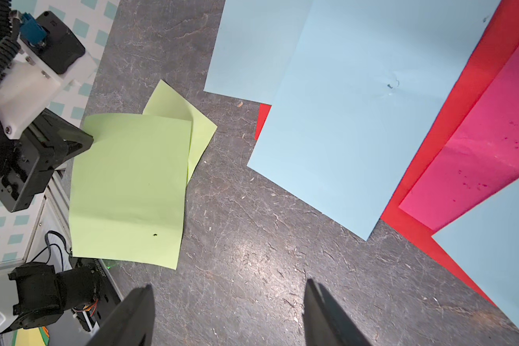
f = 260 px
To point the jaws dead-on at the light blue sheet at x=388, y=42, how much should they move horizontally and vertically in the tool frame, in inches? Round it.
Right 6 in, up 3 in
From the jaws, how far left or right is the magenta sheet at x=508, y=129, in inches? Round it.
Right 8 in
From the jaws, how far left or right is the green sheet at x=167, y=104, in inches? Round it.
Left 4 in
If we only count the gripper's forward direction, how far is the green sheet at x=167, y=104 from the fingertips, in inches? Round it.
About 14 in
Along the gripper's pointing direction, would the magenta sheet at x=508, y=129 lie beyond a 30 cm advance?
Nope
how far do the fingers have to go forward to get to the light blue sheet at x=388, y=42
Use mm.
About 210 mm
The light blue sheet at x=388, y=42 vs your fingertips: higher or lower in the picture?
Higher
